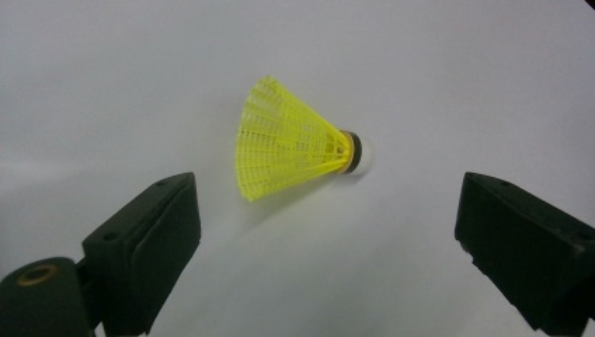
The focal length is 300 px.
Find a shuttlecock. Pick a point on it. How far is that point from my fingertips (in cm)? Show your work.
Where the fingertips would meet: pixel (325, 186), depth ≈ 11.2 cm
Shuttlecock: pixel (295, 143), depth ≈ 14.8 cm
Forward = object depth − fingertip depth = 14.8 − 11.2 = 3.6 cm
Right of the fingertips ≈ -1.1 cm
Down from the fingertips ≈ -1.8 cm
Distance = √(forward² + right² + down²) = √(3.6² + (-1.1)² + (-1.8)²) = 4.2 cm
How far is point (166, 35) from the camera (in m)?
0.202
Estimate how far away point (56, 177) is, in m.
0.158
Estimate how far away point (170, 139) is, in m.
0.179
